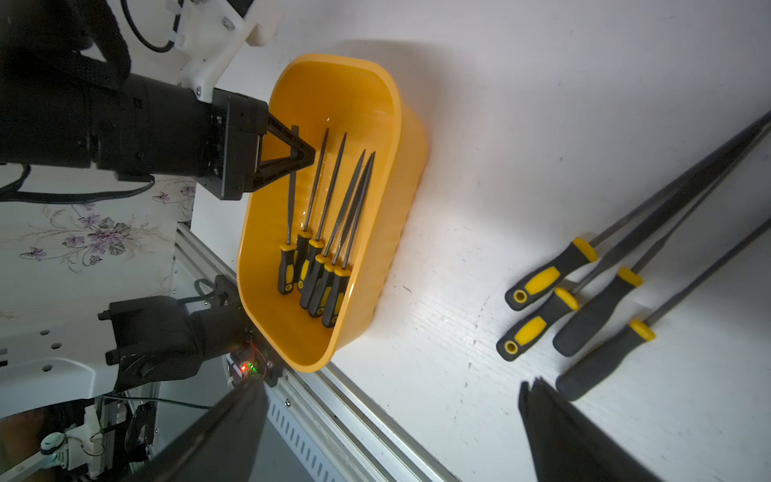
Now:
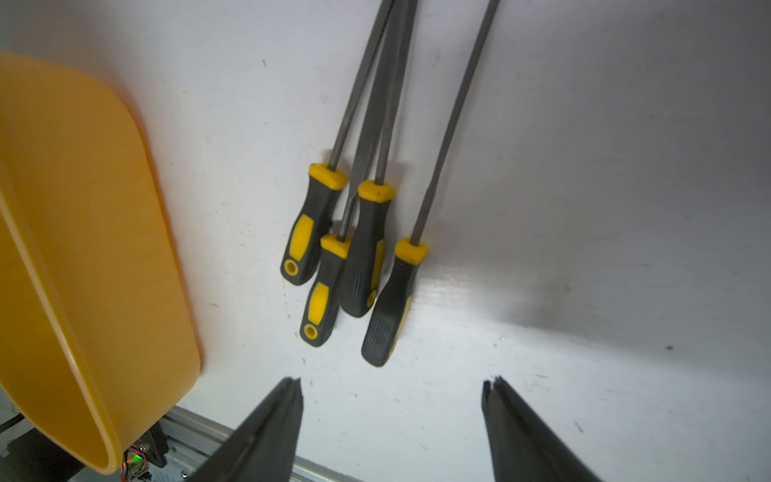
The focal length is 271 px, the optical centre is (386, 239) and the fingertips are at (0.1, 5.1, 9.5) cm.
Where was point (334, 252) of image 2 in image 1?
[566, 302]
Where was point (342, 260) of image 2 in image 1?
[572, 310]
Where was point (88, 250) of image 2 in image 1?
[383, 224]
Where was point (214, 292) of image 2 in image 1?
[414, 280]
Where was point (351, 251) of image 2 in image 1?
[588, 308]
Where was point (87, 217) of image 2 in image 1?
[392, 203]
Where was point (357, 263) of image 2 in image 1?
[593, 319]
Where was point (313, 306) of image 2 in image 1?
[524, 331]
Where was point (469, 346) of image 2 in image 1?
[651, 423]
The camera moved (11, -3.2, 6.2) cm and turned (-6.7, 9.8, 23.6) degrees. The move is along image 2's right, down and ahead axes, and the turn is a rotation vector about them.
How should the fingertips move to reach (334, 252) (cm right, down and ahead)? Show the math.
In image 1: (566, 302)
Lens distortion: small
With the camera's turn undone = (566, 302) rotated by (6.7, -9.8, -23.6) degrees = (509, 205)
Shift in x = 509 - 334 = 175 px
Pixels from centre = 509 - 386 = 123 px
Depth = (focal length * move right - pixels from centre * move ahead) / shift = (271 * 11 - 123 * 6.2) / 175 = (2981 - 762.6) / 175 = 2218.4 / 175 = 12.7 cm
Right of the camera = (x - centre x) * depth / focal length = (334 - 386) * 12.7 / 271 = -2.4 cm
Down from the camera = (y - centre y) * depth / focal length = (252 - 239) * 12.7 / 271 = 0.6 cm
From the fingertips = (right, down, depth) - fingertips = (-2.4, 0.6, 12.7) - (0.1, 5.1, 9.5) = (-2.5, -4.5, 3.2) cm
Would the fingertips close on that exact spot? no
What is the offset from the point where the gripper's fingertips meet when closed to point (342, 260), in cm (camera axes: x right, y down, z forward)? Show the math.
In image 1: (572, 310)
Lens distortion: small
With the camera's turn undone = (572, 310) rotated by (6.7, -9.8, -23.6) degrees = (515, 210)
Shift in x = 515 - 342 = 173 px
Pixels from centre = 515 - 386 = 129 px
Depth = (focal length * move right - pixels from centre * move ahead) / shift = (271 * 11 - 129 * 6.2) / 173 = (2981 - 799.8) / 173 = 2181.2 / 173 = 12.6 cm
Right of the camera = (x - centre x) * depth / focal length = (342 - 386) * 12.6 / 271 = -2.0 cm
Down from the camera = (y - centre y) * depth / focal length = (260 - 239) * 12.6 / 271 = 1.0 cm
From the fingertips = (right, down, depth) - fingertips = (-2.0, 1.0, 12.6) - (0.1, 5.1, 9.5) = (-2.1, -4.1, 3.1) cm
Would the fingertips close on that exact spot? no
